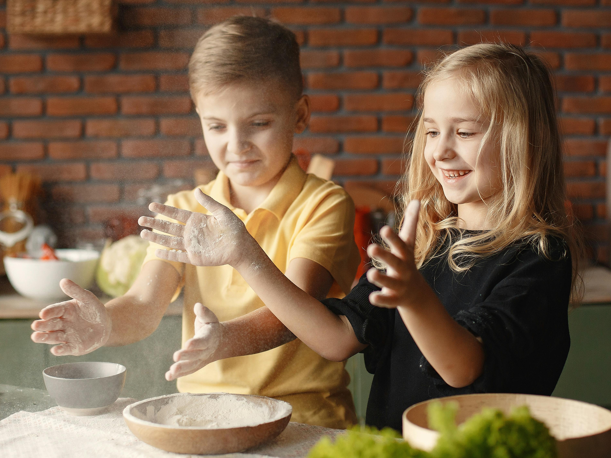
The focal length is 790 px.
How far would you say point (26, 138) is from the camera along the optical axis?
8.36ft

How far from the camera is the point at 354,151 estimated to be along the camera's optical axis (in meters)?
2.57

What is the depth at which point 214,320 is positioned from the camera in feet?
3.43

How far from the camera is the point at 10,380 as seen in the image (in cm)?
127

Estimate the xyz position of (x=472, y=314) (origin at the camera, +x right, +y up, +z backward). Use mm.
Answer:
(219, -113, -1035)

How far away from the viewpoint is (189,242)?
110cm

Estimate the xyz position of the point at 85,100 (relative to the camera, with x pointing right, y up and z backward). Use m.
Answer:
(-0.70, 0.41, -2.54)

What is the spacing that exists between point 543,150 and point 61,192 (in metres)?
1.79

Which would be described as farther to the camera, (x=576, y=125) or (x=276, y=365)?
(x=576, y=125)

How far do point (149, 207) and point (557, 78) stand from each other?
1.90m

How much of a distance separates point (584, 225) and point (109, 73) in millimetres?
1618

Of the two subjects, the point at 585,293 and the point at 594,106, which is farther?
the point at 594,106

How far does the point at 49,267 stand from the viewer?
2.05m

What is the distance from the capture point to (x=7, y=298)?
2.15 meters

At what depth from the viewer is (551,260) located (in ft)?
3.59

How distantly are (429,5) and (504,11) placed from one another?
24 cm

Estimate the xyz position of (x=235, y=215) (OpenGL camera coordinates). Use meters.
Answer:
(-0.10, 0.02, -1.07)

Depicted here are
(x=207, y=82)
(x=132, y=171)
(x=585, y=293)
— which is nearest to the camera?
(x=207, y=82)

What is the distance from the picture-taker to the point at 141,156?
8.33ft

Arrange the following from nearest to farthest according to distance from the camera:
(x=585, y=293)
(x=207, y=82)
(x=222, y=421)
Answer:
(x=222, y=421), (x=207, y=82), (x=585, y=293)

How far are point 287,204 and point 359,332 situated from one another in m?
0.27

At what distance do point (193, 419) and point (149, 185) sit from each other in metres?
1.61

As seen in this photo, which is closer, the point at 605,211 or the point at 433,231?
the point at 433,231
